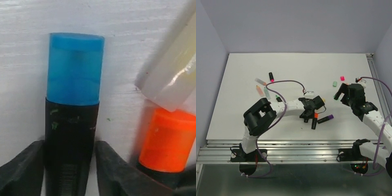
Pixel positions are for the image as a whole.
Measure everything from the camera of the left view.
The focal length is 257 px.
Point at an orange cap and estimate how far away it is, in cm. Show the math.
Pixel: (170, 140)
Opposite edges: (159, 170), (180, 110)
Apparent size = √((180 - 159)² + (170 - 110)²) = 64 px
Real size ≈ 3.5 cm
Depth = focal length × real size / apparent size = 257 × 3.5 / 64 = 14.1 cm
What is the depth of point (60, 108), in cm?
12.2
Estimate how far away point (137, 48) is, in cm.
12.8
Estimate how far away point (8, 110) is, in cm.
13.9
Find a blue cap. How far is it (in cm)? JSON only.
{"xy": [74, 68], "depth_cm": 11.5}
